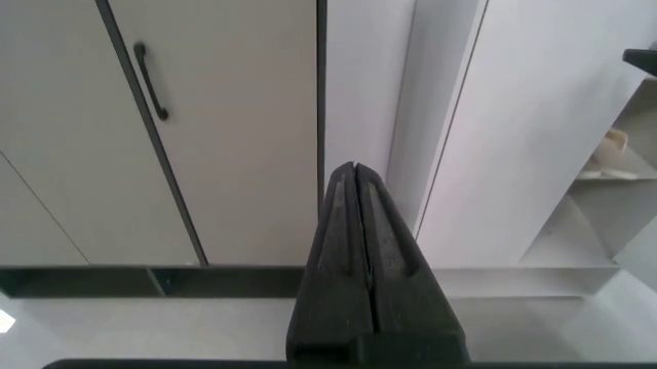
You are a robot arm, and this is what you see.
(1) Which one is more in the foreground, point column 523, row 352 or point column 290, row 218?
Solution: Point column 290, row 218
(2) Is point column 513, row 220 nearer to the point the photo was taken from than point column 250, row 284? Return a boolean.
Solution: True
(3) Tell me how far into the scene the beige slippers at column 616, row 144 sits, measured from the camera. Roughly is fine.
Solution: About 78 centimetres
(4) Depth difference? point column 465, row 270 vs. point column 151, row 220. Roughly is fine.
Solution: About 25 centimetres
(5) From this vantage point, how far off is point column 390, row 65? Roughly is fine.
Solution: About 79 centimetres
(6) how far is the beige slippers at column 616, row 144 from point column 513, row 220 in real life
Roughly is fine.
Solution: About 33 centimetres
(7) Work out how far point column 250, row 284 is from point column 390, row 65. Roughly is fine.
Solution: About 65 centimetres
